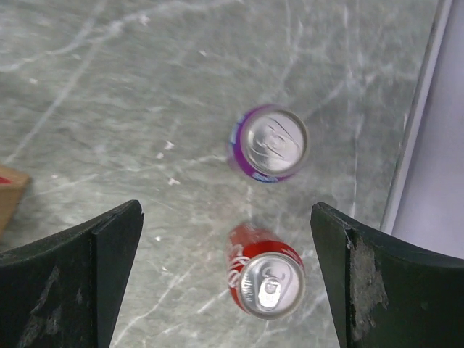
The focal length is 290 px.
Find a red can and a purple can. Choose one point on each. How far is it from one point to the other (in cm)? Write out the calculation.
Red can: at (264, 279), depth ≈ 22.1 cm
Purple can: at (270, 143), depth ≈ 22.3 cm
Gap across the image ≈ 10.6 cm
Depth gap = 22.3 - 22.1 = 0.2 cm
Straight-line distance = sqrt(gap across the image^2 + depth gap^2) = sqrt(10.6^2 + 0.2^2) = 10.6 cm
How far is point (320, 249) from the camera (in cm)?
13.4
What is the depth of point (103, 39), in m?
0.321
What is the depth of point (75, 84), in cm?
31.8
